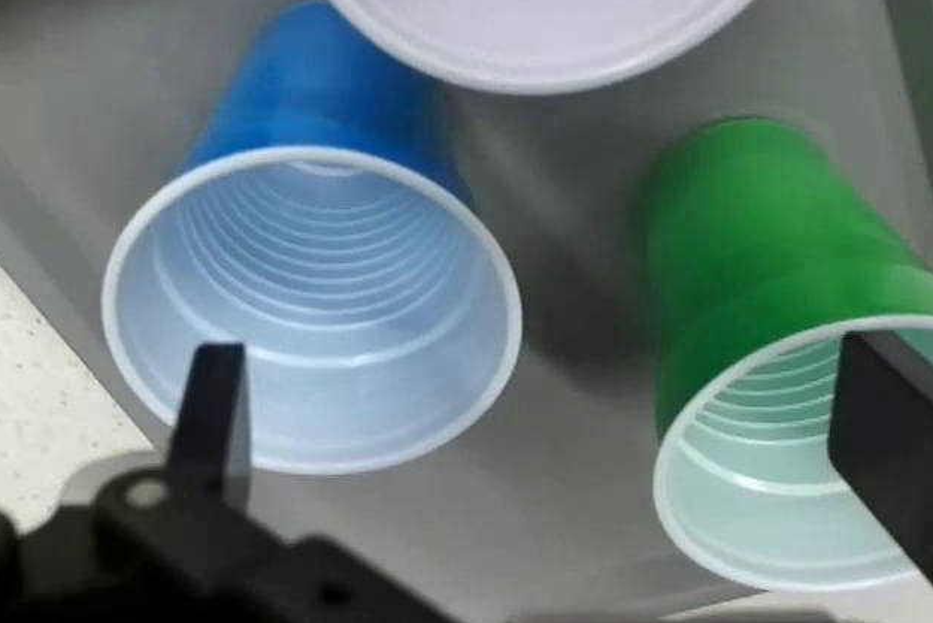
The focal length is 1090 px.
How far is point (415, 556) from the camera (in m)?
0.472
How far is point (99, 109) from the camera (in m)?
0.350
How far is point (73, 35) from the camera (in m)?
0.336
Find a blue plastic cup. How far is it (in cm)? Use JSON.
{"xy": [309, 250], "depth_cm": 30.9}
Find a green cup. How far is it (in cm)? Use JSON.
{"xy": [781, 268], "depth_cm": 26.3}
